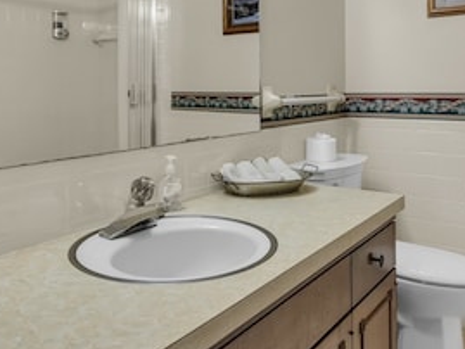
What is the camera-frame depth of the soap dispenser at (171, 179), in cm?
144.3
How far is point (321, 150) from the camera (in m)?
2.14
